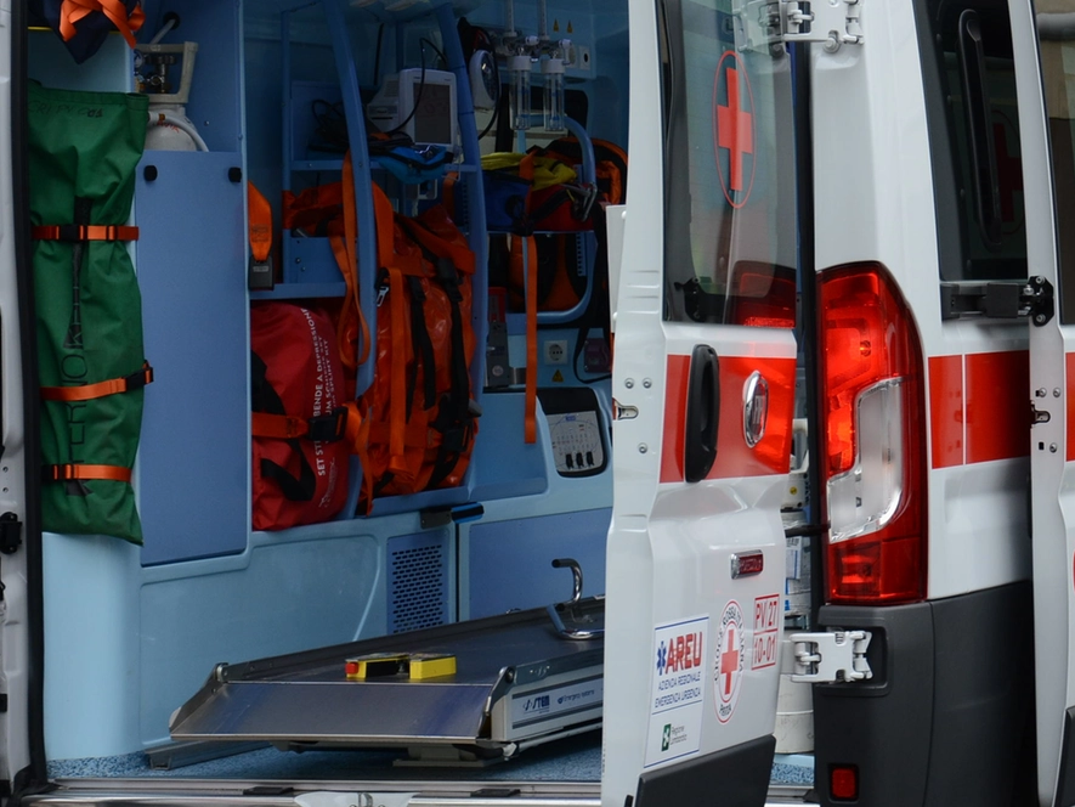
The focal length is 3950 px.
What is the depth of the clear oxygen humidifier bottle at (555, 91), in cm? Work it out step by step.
Edges: (553, 57), (554, 131)
Physical span ≈ 26.0 cm
Span in pixels = √((554 − 553)² + (131 − 57)²) = 74 px
Depth = focal length × physical span ÷ span in pixels = 3950 × 26.0 ÷ 74 = 1387.8 cm
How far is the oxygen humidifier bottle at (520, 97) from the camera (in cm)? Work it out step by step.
Edges: (519, 54), (519, 131)
Physical span ≈ 26.7 cm
Span in pixels = 131 − 54 = 77 px
Depth = focal length × physical span ÷ span in pixels = 3950 × 26.7 ÷ 77 = 1369.7 cm
